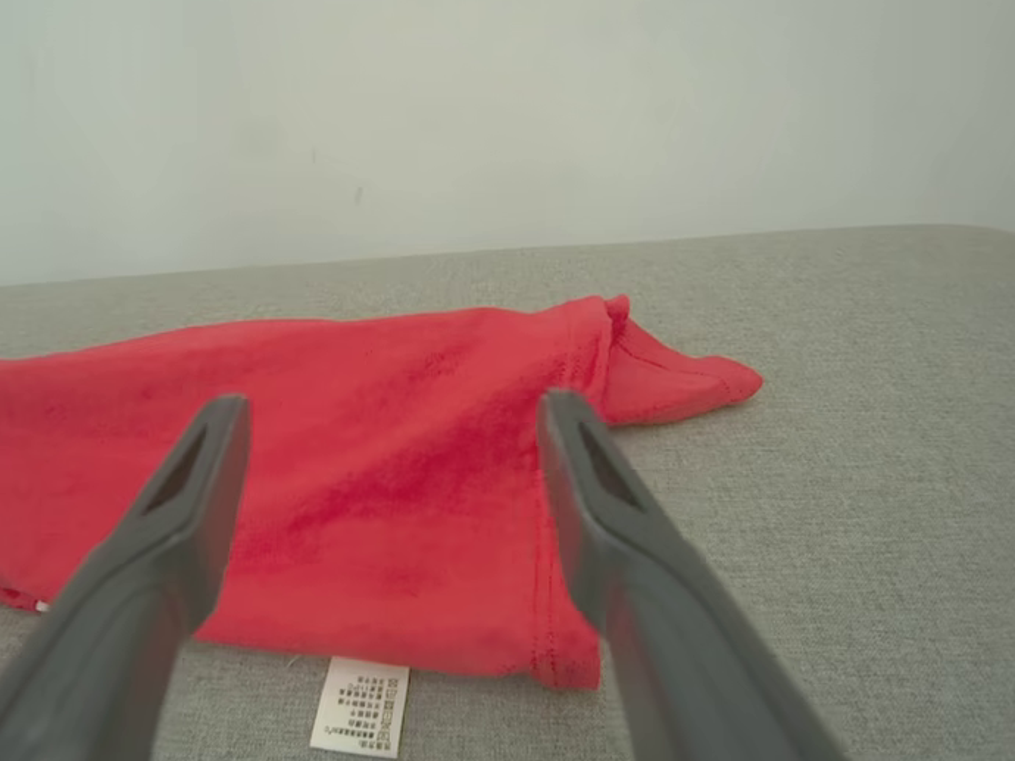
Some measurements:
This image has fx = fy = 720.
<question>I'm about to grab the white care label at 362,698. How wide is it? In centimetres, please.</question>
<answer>2.5</answer>
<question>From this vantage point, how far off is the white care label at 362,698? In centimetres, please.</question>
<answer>21.6</answer>
